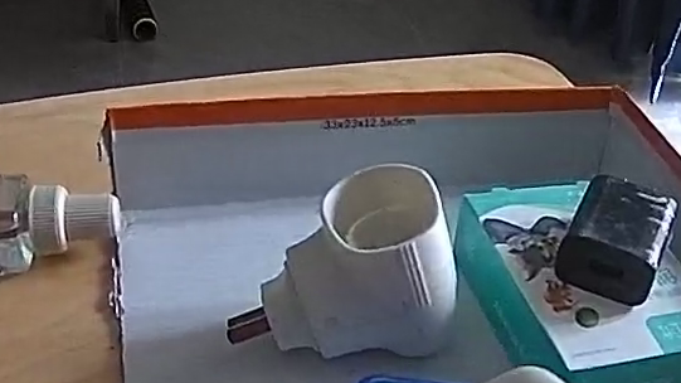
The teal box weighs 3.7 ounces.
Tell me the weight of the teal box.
The teal box weighs 3.7 ounces.

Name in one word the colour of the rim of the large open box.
Orange.

gripper aperture needed for the black charger located at [614, 240] (cm)? No need to be exact.
3 cm.

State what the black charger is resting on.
The black charger is resting on the teal box.

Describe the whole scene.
A large open box with an orange rim sits on a light wooden table, holding a white plastic object with a round opening and metal prongs, and a teal box with a black charger on top. A clear bottle with a white cap lies to the left, and a dark floor is visible behind the table.

